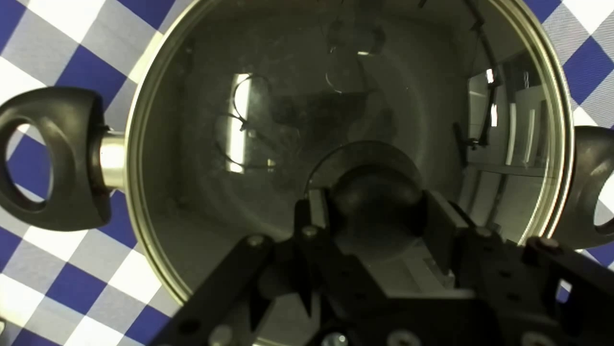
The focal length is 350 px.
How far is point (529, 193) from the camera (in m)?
0.21
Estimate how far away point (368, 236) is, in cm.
15.2
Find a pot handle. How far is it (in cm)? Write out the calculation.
Position in the image: (60, 109)
Opposite edges: (55, 87), (55, 229)
Apparent span = 229 - 87 = 142 px
Physical span ≈ 8.1 cm
Depth = focal length × physical span / apparent span = 350 × 8.1 / 142 = 20.0 cm
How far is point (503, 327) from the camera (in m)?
0.08
